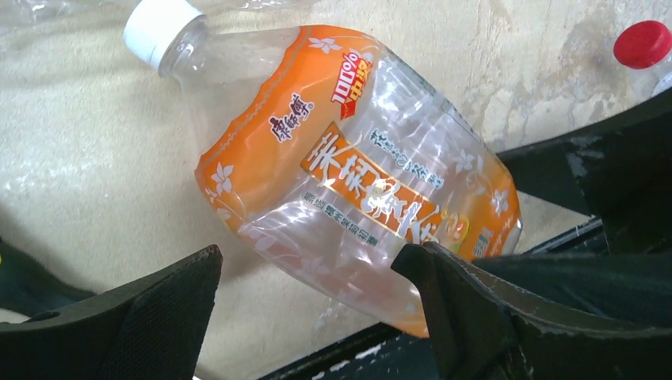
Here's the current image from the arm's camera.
viewer distance to pixel x=115, y=25: 6.3 in
viewer distance to pixel x=594, y=327: 2.4 in
viewer distance to pixel x=120, y=229: 6.6 in
viewer distance to pixel x=342, y=345: 8.7 in
viewer distance to pixel x=547, y=30: 10.5 in
viewer distance to pixel x=500, y=70: 10.0 in
